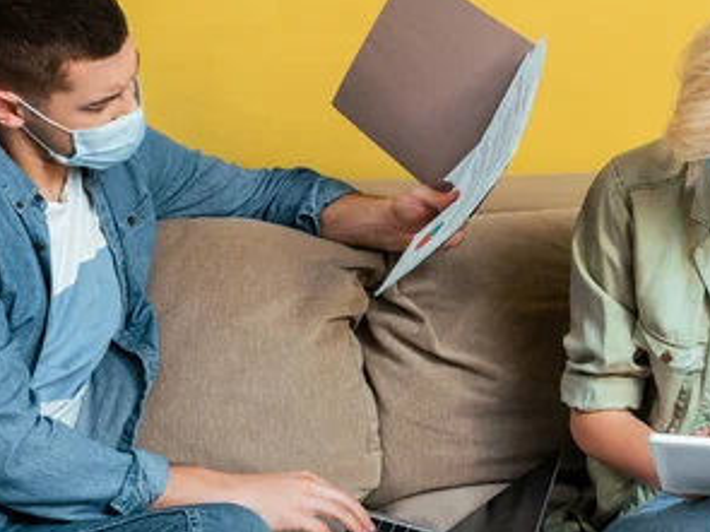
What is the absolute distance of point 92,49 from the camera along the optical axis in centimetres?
209

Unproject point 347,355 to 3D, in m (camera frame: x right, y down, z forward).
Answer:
(-0.01, 0.12, 2.45)

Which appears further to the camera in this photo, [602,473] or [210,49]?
[210,49]

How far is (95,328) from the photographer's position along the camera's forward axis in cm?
228

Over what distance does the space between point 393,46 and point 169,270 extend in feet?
1.46

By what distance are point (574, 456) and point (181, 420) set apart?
55 centimetres

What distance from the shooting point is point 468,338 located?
247cm

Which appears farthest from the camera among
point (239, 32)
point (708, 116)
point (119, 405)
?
point (239, 32)

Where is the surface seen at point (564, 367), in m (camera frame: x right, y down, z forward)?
(0.29, 0.14, 2.47)

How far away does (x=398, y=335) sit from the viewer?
249 cm

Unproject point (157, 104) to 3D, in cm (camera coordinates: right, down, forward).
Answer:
(-31, -25, 278)

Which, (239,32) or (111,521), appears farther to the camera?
(239,32)

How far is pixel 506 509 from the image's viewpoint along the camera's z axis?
7.85 feet

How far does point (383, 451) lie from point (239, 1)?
754 millimetres

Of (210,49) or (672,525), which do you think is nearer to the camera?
(672,525)

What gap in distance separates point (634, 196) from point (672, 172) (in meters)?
0.06

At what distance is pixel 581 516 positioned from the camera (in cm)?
234

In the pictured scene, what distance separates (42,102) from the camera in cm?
212

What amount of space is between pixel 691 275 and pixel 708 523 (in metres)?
0.31

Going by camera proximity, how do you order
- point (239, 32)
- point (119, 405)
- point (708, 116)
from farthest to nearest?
point (239, 32)
point (119, 405)
point (708, 116)

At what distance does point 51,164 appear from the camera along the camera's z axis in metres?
2.23

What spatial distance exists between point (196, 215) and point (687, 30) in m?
0.90

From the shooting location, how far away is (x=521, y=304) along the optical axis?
247 cm
